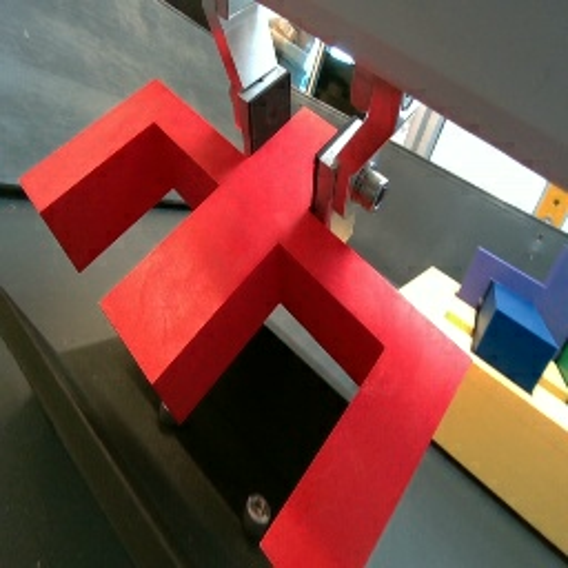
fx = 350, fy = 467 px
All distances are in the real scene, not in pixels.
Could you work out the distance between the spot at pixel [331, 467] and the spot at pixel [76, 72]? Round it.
34 cm
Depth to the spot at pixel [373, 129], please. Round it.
10 cm
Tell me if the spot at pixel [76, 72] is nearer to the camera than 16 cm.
no
